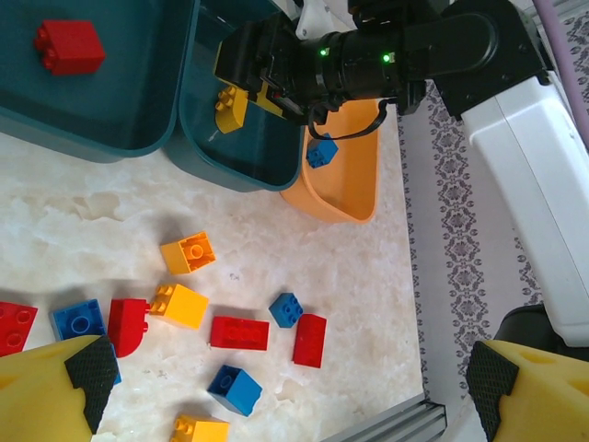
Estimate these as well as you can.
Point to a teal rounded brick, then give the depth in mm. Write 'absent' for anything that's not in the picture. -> absent
